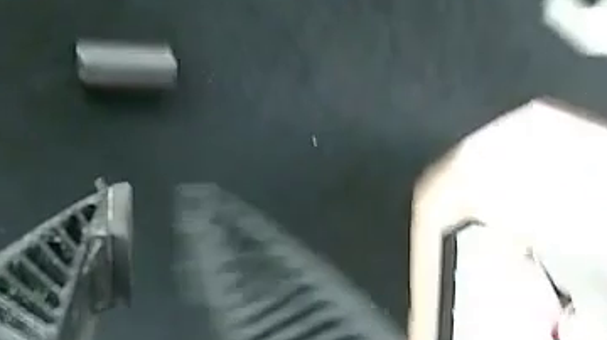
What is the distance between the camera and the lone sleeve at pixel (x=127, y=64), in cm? Approx. 29.2 cm
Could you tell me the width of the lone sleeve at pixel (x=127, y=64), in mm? Approx. 18 mm
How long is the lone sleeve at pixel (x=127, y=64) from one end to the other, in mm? Approx. 39 mm
